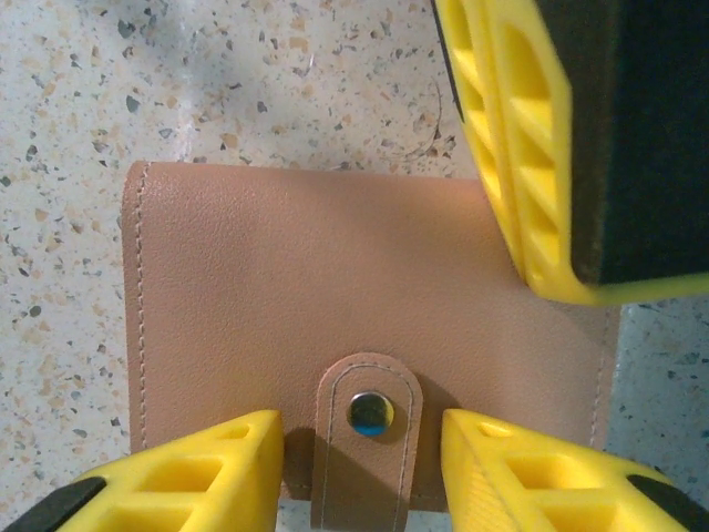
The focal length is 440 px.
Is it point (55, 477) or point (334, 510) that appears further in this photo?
point (55, 477)

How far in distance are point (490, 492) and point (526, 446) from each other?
0.014 metres

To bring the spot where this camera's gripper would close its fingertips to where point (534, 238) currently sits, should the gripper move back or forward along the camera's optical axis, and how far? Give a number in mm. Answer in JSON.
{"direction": "back", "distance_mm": 29}

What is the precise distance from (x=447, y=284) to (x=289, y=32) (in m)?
0.067

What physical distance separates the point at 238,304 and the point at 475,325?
0.161 ft

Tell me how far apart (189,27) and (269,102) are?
0.025 metres

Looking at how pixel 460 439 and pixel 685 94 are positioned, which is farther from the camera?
pixel 460 439

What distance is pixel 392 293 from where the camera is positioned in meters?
0.088

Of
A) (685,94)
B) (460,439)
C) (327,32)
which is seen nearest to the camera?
(685,94)

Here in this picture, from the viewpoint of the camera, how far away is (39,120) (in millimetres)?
103

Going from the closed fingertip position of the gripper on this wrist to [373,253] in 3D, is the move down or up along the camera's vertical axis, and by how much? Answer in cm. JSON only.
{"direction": "up", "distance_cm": 3.8}

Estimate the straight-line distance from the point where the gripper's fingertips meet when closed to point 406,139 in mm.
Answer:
67

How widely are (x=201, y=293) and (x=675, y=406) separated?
0.118 meters

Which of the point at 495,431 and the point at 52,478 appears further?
the point at 52,478

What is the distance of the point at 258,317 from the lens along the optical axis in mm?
90

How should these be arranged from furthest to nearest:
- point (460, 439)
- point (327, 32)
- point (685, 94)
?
point (327, 32) → point (460, 439) → point (685, 94)

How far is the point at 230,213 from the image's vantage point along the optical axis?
0.088m

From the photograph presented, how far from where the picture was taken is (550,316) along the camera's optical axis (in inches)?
3.50

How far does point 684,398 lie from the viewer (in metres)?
0.108

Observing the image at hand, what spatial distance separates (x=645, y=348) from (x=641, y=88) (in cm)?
9.8

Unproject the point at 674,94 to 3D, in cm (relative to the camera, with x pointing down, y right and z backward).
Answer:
(-1.2, 2.2, -3.0)

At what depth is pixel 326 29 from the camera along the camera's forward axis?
0.098m

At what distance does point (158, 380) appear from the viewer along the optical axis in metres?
0.092

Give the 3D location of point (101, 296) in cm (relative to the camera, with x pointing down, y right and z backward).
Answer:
(0.7, -6.5, -10.9)

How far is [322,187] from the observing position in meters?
0.087

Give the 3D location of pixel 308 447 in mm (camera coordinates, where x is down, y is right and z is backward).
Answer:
(39, -10, -95)

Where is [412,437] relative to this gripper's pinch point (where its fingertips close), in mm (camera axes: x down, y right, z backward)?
(0, 10, 4)
